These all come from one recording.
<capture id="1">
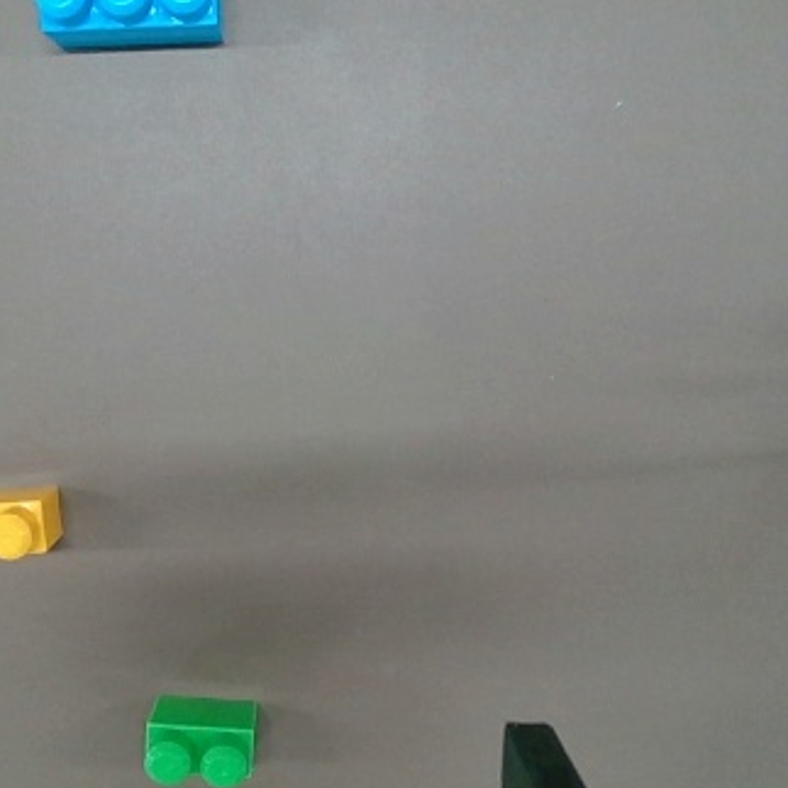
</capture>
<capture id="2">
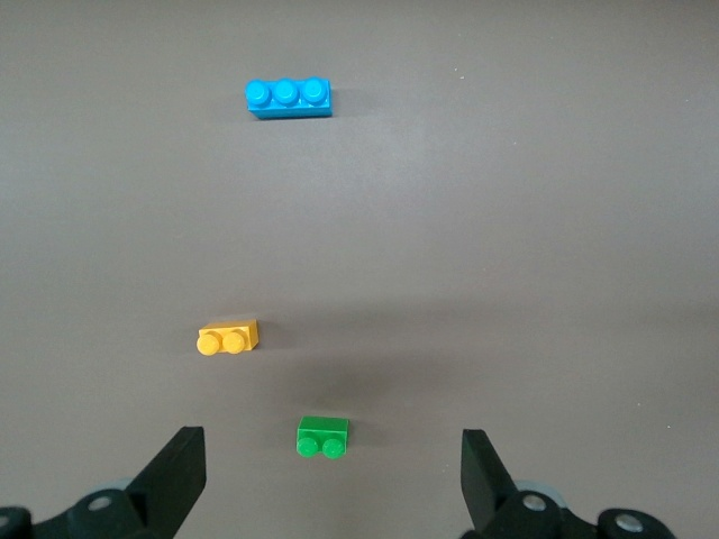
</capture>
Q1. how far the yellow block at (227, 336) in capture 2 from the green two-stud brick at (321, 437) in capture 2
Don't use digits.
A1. Eighteen centimetres

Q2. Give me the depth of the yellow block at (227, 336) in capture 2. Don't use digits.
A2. Fifty-one centimetres

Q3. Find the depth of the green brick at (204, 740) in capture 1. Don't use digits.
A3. Fifty-five centimetres

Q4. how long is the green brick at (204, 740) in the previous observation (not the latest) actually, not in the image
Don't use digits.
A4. Seven centimetres

